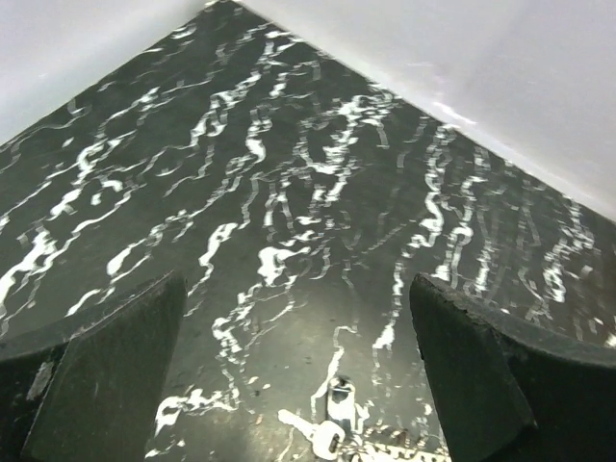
Q: Distance from pixel [94, 111] to pixel [330, 127]?
A. 1235 millimetres
B. 262 millimetres
C. 737 millimetres
D. 440 millimetres
A: B. 262 millimetres
Q: Pixel [406, 445] — depth?
A. 302 millimetres
B. 213 millimetres
A: A. 302 millimetres
Q: How far into the scene is pixel [108, 76], counting from the camera?
A. 405 millimetres
B. 1930 millimetres
C. 185 millimetres
D. 884 millimetres
A: A. 405 millimetres
Q: Which is nearer to the camera, would you say: pixel [408, 75] or pixel [201, 150]?
A. pixel [201, 150]
B. pixel [408, 75]
A: A. pixel [201, 150]
Q: Who is nearer to the camera, pixel [94, 111] or pixel [330, 127]?
A. pixel [94, 111]
B. pixel [330, 127]
A: A. pixel [94, 111]
Q: How much distance lies between pixel [108, 76] and pixel [201, 150], point to point?
A. 136 millimetres
B. 14 millimetres
C. 64 millimetres
D. 30 millimetres
A: A. 136 millimetres
Q: Based on this photo, what's the distance between pixel [406, 445] and pixel [148, 219]?
A. 135 millimetres
B. 289 millimetres
C. 615 millimetres
A: B. 289 millimetres
